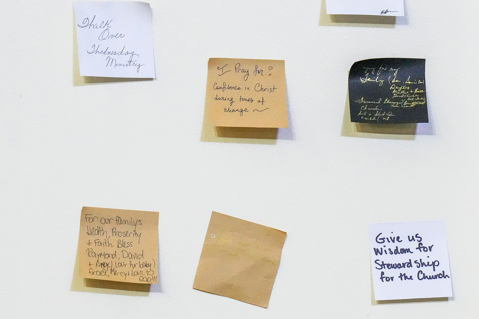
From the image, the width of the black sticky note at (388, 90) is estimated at 7.2 centimetres.
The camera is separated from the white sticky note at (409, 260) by 52.0 centimetres.
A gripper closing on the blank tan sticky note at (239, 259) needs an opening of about 8.1 centimetres.
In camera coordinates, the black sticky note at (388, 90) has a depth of 50.5 centimetres.
